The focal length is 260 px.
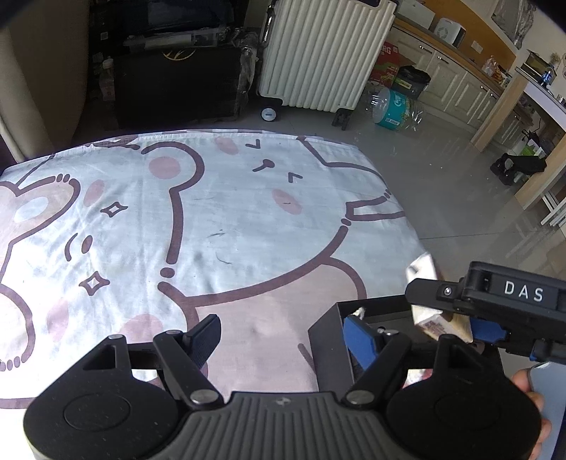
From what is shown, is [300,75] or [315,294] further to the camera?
[300,75]

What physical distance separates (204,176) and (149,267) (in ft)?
0.492

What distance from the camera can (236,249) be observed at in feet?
0.921

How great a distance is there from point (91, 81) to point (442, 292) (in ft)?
3.162

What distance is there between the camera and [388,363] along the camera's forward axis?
0.246ft

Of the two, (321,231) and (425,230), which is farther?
(425,230)

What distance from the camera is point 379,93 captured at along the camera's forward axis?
91.1 cm

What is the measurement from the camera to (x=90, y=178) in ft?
0.937

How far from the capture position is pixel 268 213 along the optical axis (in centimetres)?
31.9

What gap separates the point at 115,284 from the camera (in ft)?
0.736

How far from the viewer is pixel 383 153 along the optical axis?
83.8cm

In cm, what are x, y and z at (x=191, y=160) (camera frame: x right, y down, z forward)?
(-12.8, -13.8, 34.1)

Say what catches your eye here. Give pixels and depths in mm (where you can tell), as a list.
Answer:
- white bed sheet (212,219): 295 mm
- black box (329,340): 200 mm
- cream suitcase (318,53): 602 mm
- tissue pack (423,269)
- tiled floor (442,170): 925 mm

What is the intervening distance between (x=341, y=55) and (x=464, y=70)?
49.82 inches

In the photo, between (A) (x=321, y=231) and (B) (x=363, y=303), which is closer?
(B) (x=363, y=303)

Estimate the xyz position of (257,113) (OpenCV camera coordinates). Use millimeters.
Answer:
(-81, -476, 780)

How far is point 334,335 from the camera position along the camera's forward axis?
0.191 m

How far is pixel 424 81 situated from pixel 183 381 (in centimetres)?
144.6
